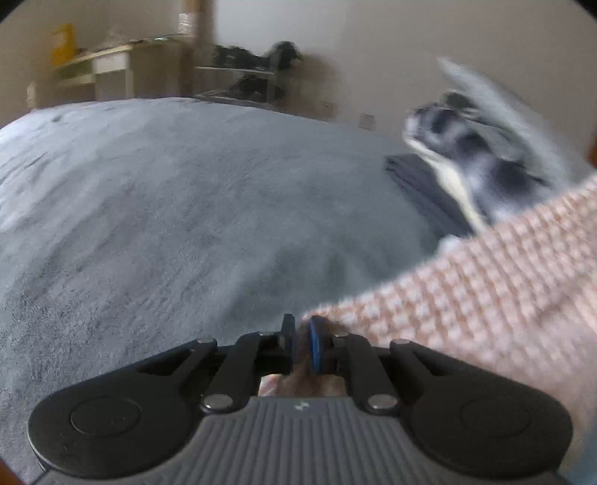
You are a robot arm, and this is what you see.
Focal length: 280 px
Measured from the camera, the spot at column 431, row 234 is 25.3 cm away.
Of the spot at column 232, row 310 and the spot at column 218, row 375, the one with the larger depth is the spot at column 232, row 310.
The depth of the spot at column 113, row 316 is 14.6 cm.
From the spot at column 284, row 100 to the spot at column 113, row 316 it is 152.4 cm.
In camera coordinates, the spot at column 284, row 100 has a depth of 137.1 cm.
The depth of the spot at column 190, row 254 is 19.3 cm.
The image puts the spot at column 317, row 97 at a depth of 132.4 cm.
